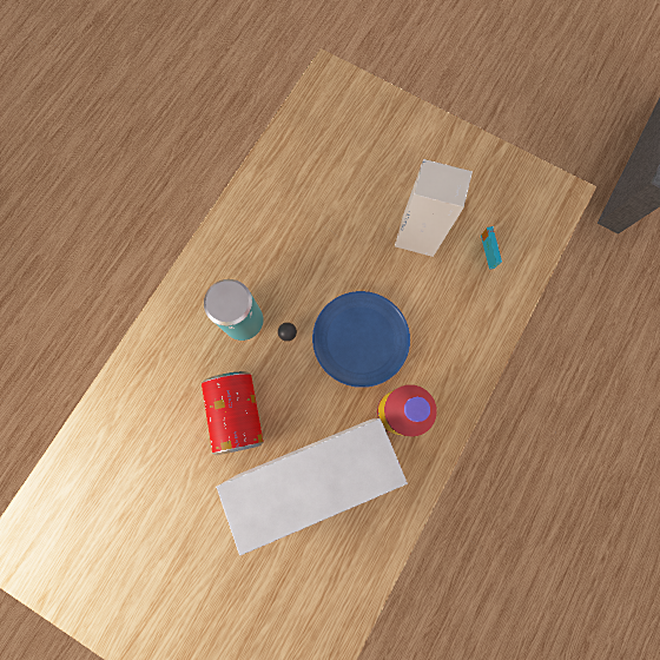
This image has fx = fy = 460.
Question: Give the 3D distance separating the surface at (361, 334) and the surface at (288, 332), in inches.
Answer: 4.6 in

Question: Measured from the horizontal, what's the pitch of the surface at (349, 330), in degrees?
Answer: 0°

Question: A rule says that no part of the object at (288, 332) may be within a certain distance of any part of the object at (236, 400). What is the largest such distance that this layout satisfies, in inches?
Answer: 2.9 in

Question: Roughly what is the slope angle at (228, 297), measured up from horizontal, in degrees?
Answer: 0°

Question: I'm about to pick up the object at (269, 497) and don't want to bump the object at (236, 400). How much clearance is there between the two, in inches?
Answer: 1.0 in

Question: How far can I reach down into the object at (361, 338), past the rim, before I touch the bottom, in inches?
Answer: 0.4 in

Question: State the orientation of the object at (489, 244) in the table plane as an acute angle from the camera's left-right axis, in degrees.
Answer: 80°

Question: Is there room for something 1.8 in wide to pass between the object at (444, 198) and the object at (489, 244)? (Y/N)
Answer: Y

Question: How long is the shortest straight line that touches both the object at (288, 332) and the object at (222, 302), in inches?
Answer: 1.1 in

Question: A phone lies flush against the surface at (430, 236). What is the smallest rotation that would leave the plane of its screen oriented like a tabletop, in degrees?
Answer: 90°

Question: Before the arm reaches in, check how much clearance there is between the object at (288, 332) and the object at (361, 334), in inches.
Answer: 1.0 in

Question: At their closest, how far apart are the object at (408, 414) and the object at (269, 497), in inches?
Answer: 0.4 in

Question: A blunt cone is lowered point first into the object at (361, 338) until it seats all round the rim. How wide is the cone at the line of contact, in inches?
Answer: 6.0 in

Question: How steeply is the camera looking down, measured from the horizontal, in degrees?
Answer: 79°

